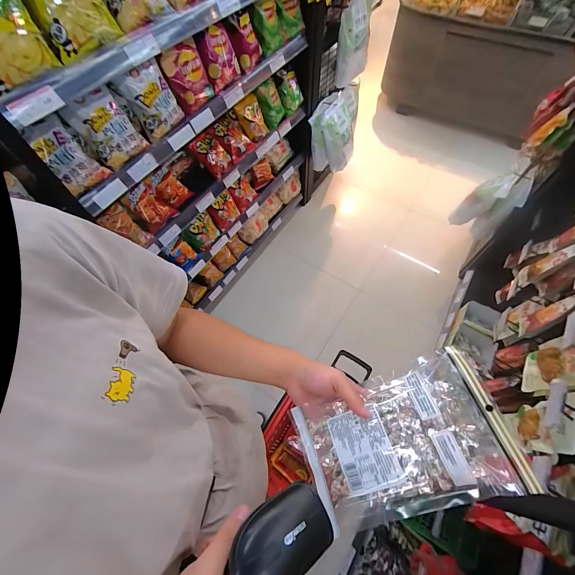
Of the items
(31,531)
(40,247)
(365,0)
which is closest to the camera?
(31,531)

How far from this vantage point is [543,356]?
0.810m

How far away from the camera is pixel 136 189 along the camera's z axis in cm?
106.2

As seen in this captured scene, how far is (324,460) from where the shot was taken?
0.383 meters

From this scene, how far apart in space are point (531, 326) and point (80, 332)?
1186 mm

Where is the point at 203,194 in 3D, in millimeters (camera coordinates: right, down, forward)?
(-370, -412, 1244)

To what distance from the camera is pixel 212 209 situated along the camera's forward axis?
4.611 ft

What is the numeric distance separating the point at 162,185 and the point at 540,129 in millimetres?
1615

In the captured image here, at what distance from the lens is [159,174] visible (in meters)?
1.134

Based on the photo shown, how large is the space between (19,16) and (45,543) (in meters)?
0.885

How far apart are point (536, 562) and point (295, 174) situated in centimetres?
194.1

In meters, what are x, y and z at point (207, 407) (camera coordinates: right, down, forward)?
(-0.136, 0.204, 0.479)

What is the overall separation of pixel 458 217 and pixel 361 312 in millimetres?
926

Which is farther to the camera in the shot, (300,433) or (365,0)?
(365,0)

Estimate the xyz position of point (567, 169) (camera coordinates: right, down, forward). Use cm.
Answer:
(116.6, -49.0, 117.2)

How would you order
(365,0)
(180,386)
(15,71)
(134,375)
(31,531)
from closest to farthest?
(31,531)
(134,375)
(180,386)
(15,71)
(365,0)

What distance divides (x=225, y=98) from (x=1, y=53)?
26.23 inches

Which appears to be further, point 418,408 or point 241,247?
point 241,247

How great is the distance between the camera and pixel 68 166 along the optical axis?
0.780 m

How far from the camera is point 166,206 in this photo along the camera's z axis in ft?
3.703

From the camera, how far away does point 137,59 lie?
789 millimetres

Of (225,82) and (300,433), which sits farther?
(225,82)

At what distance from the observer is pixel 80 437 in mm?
209
